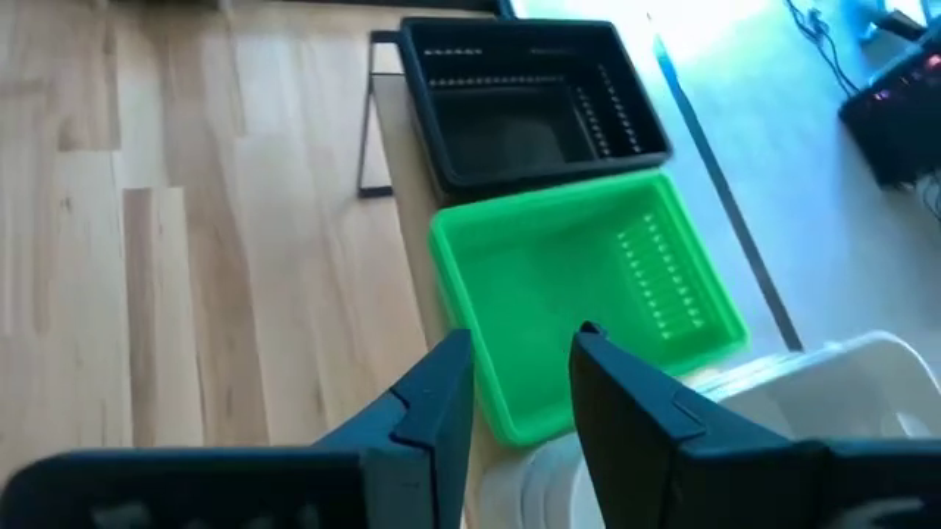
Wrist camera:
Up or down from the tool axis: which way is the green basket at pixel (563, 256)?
down

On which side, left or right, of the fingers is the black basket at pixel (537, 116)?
right

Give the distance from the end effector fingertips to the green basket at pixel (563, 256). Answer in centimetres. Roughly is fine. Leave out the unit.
22

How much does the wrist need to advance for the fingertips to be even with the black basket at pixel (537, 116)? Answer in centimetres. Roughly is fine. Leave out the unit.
28

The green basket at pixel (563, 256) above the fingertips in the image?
yes

